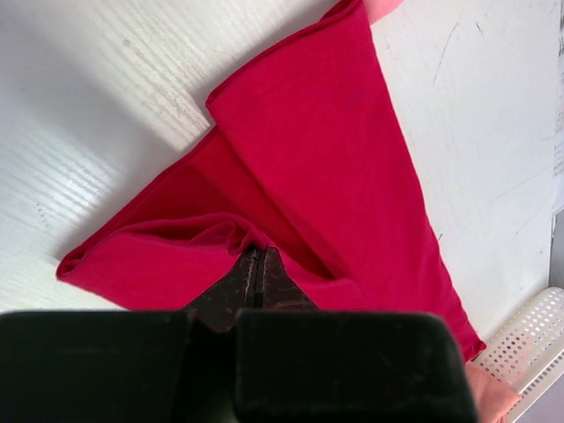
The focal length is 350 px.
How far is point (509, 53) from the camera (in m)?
0.267
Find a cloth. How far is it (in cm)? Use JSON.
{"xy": [302, 171], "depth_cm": 22.4}
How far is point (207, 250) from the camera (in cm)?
19.4
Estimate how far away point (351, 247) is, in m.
0.288
